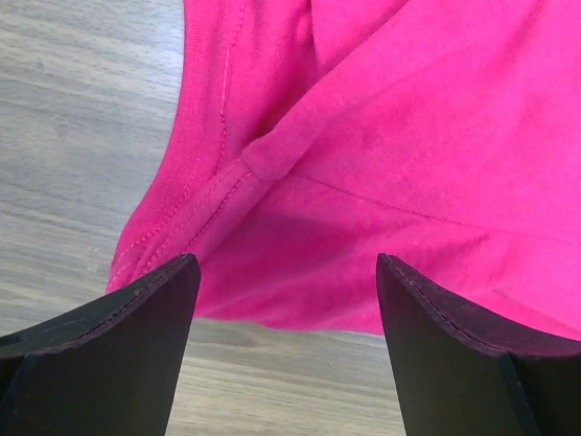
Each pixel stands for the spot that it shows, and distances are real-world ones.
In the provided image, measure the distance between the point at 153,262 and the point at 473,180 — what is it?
0.140 meters

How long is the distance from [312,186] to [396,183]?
0.035 meters

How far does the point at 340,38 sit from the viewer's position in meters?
0.157

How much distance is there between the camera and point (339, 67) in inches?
5.98

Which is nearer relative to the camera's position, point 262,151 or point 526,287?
point 262,151

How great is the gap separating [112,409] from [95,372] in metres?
0.012

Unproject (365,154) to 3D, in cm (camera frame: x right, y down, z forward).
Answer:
(3.1, -2.6, 16.7)

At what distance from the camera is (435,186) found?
17.0cm

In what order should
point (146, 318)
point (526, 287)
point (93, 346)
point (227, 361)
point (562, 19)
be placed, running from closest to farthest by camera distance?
point (93, 346) → point (146, 318) → point (562, 19) → point (526, 287) → point (227, 361)

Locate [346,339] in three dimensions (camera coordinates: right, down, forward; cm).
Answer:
(2.7, 5.9, 19.9)

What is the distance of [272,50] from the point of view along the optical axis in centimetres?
15.9

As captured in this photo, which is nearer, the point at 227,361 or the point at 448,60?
the point at 448,60

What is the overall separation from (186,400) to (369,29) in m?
0.193

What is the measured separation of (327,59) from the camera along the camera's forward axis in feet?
0.518

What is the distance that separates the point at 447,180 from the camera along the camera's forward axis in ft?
0.555

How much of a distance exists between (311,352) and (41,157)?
5.96 inches

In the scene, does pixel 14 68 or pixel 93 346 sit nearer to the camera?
pixel 93 346

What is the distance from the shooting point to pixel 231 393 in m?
0.208

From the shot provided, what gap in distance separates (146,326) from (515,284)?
0.517ft

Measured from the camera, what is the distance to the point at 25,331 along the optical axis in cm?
8.4

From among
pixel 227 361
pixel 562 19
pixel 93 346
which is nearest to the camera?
pixel 93 346

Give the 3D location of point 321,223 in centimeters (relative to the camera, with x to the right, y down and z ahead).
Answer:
(1.3, 0.2, 17.6)

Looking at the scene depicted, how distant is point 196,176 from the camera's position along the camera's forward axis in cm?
17.3
